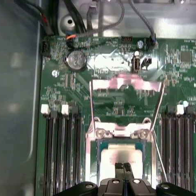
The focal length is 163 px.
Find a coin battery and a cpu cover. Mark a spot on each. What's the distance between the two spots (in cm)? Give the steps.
Coin battery: at (75, 61), depth ≈ 17.5 cm
Cpu cover: at (125, 83), depth ≈ 17.5 cm
Difference across the image ≈ 6.0 cm
Depth difference = 17.5 - 17.5 = 0.0 cm
Distance = √(difference across the image² + depth difference²) = √(6.0² + 0.0²) = 6.0 cm
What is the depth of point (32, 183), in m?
0.17
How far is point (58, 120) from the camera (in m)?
0.17
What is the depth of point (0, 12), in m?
0.12
